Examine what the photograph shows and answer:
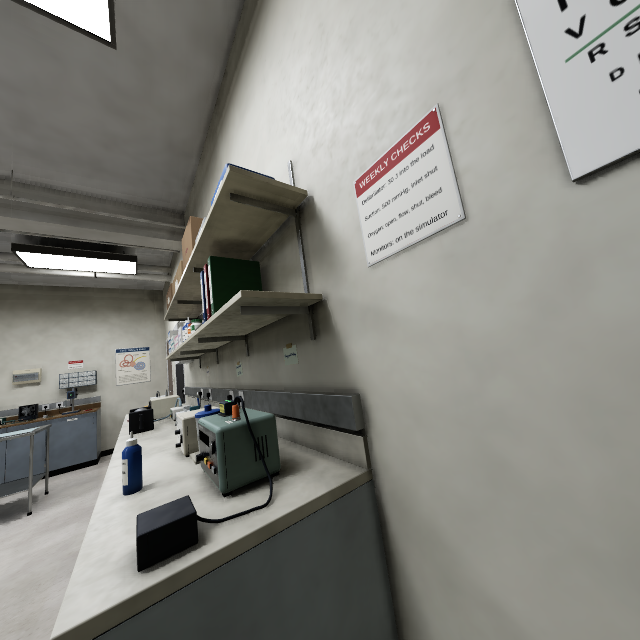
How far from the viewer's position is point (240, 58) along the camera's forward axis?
4.951 ft

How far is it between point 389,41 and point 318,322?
0.796 m

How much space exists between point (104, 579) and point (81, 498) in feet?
12.770

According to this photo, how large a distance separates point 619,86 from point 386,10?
62.3 cm

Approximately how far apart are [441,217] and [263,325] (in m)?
0.927

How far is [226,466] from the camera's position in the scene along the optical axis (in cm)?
68.8

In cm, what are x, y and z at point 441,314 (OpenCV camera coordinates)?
(26.6, -1.2, 55.7)

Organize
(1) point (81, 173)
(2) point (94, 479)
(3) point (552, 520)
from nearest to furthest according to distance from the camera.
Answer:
(3) point (552, 520), (1) point (81, 173), (2) point (94, 479)

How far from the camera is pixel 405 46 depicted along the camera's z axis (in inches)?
24.18

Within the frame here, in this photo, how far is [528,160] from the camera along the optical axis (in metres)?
0.430

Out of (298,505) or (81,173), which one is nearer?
(298,505)

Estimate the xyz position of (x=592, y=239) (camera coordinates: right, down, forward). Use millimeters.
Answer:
(399, -118, 372)

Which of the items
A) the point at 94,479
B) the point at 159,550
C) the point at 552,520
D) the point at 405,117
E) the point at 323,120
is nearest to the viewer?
the point at 552,520

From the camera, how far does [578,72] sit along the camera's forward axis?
0.373 m

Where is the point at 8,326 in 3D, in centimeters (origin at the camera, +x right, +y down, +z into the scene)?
(-537.0, 11.2, 438.0)

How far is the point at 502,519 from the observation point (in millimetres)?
472

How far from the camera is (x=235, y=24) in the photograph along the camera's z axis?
5.022 feet

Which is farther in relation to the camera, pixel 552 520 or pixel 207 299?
pixel 207 299

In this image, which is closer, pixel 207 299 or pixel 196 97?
pixel 207 299

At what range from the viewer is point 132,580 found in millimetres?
436

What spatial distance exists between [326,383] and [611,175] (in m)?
0.792

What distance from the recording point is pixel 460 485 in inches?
20.97

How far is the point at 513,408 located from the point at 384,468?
0.386 meters
